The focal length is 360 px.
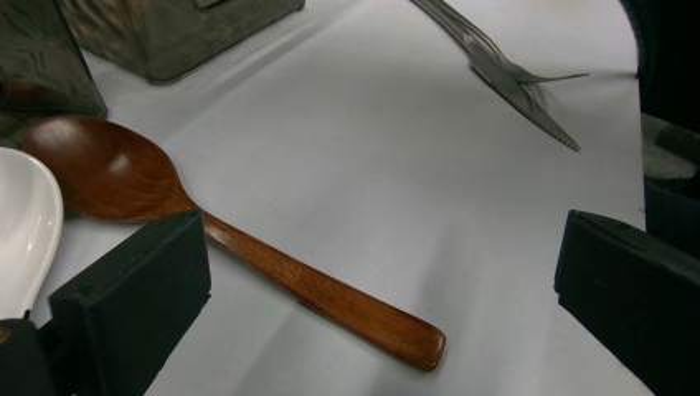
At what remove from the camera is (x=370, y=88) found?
8.90 inches

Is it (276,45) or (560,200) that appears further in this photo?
(276,45)

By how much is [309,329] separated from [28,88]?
0.485 ft

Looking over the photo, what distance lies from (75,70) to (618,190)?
277 mm

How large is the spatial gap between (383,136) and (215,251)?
107 millimetres

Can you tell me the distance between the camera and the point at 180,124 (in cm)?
18.4

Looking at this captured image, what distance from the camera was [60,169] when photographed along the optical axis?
5.51 inches

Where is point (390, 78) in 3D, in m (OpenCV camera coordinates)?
(0.028, -0.079, 0.237)

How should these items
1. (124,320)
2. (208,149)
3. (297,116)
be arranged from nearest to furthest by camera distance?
(124,320) < (208,149) < (297,116)

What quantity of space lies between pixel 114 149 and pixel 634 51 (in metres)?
0.41

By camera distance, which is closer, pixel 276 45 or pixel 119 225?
pixel 119 225

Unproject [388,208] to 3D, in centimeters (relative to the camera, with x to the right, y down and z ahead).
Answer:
(1.9, 0.5, 16.6)

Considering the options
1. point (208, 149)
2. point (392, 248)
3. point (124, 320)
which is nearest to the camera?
point (124, 320)

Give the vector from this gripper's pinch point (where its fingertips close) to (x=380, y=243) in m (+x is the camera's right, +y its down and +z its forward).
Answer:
(0.003, 0.013, 0.041)

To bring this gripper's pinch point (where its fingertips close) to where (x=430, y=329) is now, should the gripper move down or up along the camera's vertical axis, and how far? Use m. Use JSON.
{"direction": "down", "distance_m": 0.040}

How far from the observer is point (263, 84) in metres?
0.21

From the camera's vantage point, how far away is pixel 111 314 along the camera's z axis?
0.06 metres

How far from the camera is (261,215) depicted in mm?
155

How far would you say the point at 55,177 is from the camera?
138 millimetres

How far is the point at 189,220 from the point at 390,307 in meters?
0.08

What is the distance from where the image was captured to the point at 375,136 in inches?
7.77

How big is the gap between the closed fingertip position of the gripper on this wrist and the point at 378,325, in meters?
0.04

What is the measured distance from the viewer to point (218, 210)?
15.4 centimetres

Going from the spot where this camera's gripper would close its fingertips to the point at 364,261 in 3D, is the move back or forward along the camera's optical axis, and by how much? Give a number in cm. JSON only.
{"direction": "forward", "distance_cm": 3.4}

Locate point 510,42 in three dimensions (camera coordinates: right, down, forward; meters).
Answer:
(0.135, -0.129, 0.294)

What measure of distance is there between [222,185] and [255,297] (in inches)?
2.26
